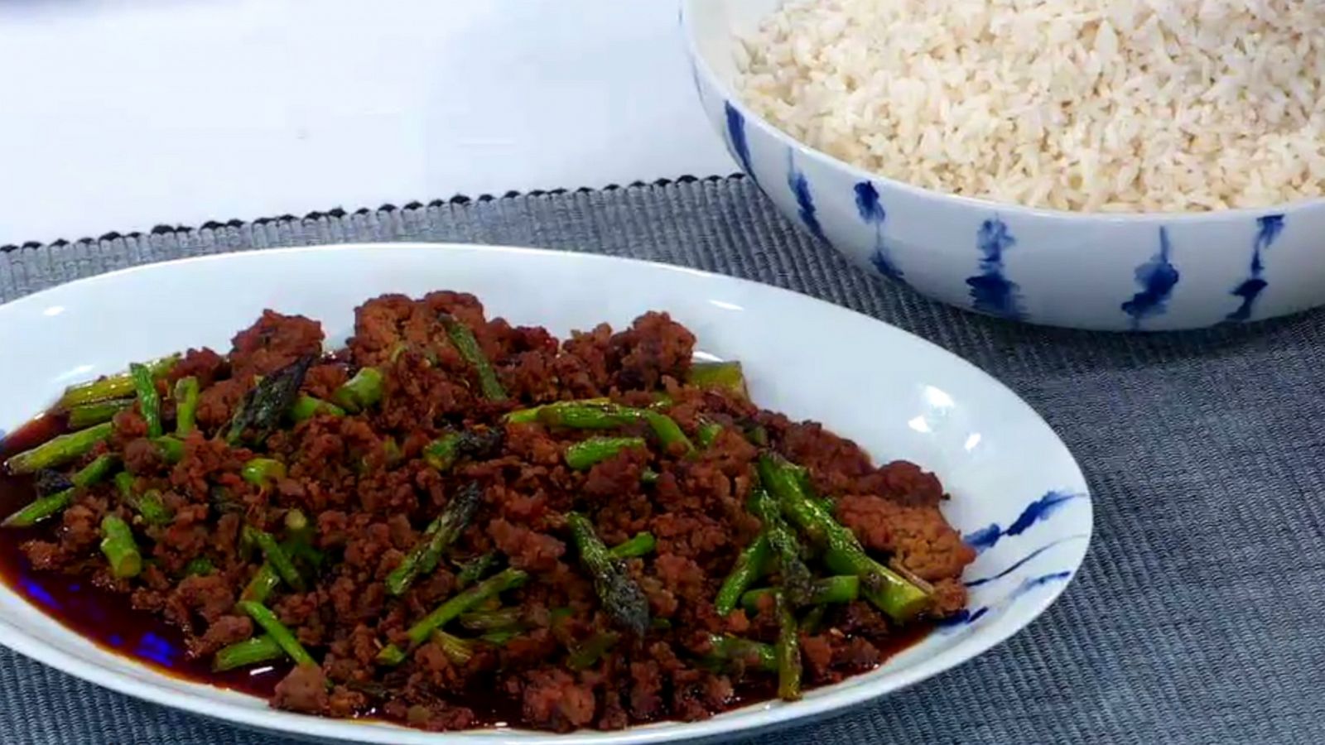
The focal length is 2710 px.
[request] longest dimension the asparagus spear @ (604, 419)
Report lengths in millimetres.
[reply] It measures roughly 55mm.
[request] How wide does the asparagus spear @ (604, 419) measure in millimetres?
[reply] I'd put it at 8mm.
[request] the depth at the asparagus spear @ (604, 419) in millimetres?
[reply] 813mm, roughly.
